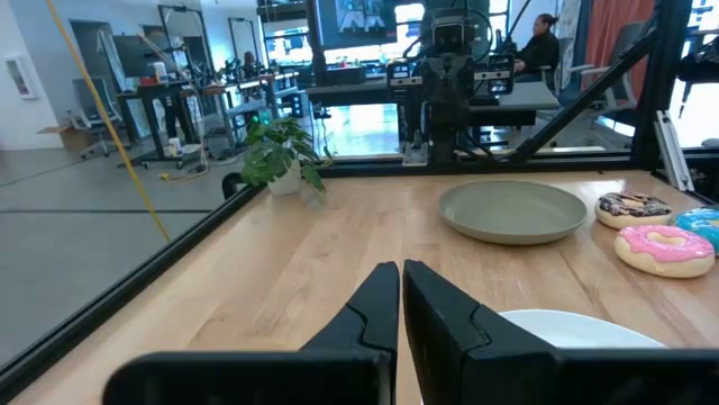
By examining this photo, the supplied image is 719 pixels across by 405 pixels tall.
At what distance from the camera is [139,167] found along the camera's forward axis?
4.188m

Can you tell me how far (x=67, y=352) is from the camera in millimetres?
347

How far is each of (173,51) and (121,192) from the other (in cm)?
158.4

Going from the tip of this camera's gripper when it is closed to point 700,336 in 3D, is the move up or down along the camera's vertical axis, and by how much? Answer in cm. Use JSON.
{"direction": "down", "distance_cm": 9.0}

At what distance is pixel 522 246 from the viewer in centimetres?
45.8

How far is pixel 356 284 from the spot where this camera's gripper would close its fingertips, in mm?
316

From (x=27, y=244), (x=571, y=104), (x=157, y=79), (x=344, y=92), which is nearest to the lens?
(x=571, y=104)

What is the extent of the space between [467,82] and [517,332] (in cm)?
54.4

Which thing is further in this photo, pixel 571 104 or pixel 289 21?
pixel 289 21

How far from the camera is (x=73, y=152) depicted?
4.655 meters

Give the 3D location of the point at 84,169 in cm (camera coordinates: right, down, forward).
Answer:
(-345.6, -45.9, 448.3)

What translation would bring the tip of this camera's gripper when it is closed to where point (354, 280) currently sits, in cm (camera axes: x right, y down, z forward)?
(-1.9, 6.8, 31.5)

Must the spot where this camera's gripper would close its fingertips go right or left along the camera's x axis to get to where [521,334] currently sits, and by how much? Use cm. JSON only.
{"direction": "right", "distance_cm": 1.8}

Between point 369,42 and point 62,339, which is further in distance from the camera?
point 369,42

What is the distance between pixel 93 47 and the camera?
4196 millimetres

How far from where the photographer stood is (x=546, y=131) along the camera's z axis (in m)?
0.700

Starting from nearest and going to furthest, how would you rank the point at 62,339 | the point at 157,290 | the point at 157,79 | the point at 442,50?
the point at 62,339
the point at 157,290
the point at 442,50
the point at 157,79

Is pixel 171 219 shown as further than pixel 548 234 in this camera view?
Yes

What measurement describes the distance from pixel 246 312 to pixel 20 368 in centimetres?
19.1

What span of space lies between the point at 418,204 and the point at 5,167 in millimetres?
5554

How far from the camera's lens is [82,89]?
4.488 m

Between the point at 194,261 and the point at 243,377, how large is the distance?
0.515 meters

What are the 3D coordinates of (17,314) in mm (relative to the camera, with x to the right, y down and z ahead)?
(-1779, 558, 1859)

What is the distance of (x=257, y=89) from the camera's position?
401.2 centimetres

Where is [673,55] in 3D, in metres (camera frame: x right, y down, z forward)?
(0.527, -0.255, 0.610)

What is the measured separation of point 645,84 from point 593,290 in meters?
0.489

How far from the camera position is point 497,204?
0.576 m
